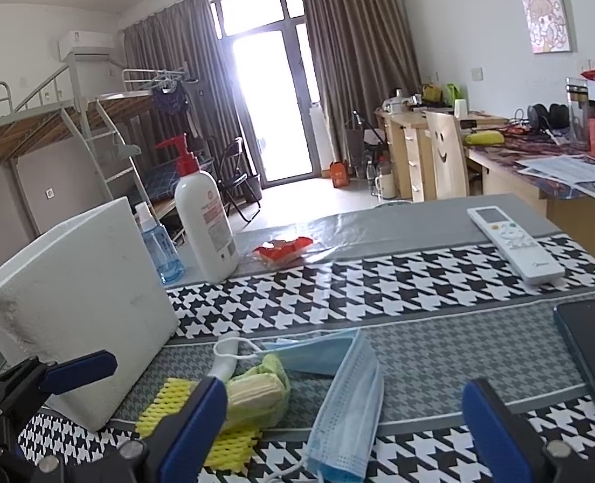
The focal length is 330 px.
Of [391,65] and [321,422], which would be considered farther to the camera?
[391,65]

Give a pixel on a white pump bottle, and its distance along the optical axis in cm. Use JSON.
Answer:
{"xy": [206, 226], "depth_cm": 41.2}

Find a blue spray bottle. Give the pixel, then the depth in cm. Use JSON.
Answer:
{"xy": [160, 247], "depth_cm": 47.3}

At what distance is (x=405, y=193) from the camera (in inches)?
104.02

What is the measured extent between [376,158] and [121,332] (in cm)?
305.7

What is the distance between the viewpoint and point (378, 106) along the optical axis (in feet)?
11.439

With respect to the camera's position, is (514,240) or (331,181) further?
(331,181)

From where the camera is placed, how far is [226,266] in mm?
442

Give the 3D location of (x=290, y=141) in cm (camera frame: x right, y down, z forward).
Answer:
(-10.6, -124.3, 397.7)

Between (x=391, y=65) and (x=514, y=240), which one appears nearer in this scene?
(x=514, y=240)

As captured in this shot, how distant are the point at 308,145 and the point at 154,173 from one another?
1.850m

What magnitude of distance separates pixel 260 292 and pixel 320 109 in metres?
3.741

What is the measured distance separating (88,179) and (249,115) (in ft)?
6.567

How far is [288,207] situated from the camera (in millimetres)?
3238

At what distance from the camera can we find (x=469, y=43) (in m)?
1.726

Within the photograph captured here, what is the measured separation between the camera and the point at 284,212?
3112 millimetres

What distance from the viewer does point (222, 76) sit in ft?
11.527

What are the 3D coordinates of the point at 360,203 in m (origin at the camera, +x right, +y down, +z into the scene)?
(0.540, -0.335, 2.849)

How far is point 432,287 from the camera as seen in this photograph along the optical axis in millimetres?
310
